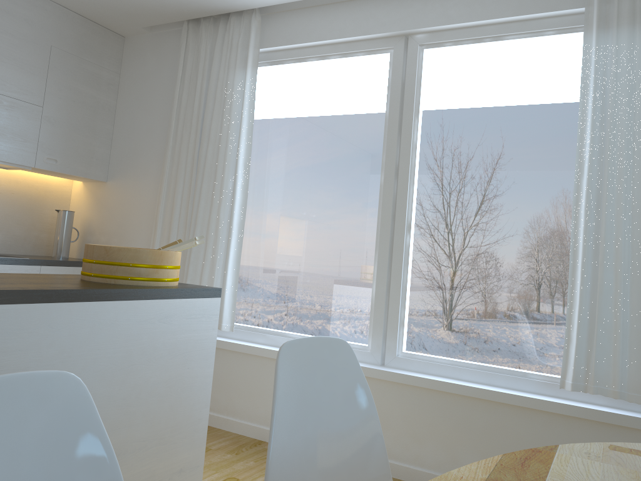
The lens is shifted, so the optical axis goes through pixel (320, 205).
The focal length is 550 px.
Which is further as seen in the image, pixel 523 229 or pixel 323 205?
pixel 323 205

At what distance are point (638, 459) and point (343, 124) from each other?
2.51 meters

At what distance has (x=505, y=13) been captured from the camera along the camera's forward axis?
9.68 feet

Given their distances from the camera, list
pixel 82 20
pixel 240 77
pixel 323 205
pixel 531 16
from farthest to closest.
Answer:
pixel 82 20, pixel 240 77, pixel 323 205, pixel 531 16

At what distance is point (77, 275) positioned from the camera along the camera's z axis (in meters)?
2.36

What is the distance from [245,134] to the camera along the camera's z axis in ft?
11.8

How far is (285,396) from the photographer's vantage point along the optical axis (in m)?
1.35

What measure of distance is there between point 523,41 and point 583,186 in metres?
0.88

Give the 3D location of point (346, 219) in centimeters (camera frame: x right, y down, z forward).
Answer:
(16, 8, 335)

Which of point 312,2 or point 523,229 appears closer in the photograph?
point 523,229

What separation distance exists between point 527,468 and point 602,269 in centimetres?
164

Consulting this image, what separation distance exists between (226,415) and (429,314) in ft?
4.75

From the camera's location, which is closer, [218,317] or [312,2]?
[218,317]

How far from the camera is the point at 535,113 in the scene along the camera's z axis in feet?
9.52

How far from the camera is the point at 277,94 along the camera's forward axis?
12.1ft

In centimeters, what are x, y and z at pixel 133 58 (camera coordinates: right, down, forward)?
(-145, -113, 428)

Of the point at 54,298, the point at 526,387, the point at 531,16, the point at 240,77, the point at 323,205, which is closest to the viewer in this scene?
the point at 54,298

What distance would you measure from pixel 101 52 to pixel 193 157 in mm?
1197

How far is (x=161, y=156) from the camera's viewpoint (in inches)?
158

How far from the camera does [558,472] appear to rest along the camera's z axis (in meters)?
1.10

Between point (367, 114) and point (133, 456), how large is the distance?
2.23 metres

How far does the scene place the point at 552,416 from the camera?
2.60 metres

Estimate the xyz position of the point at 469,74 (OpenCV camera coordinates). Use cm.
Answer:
(83, -73, 310)
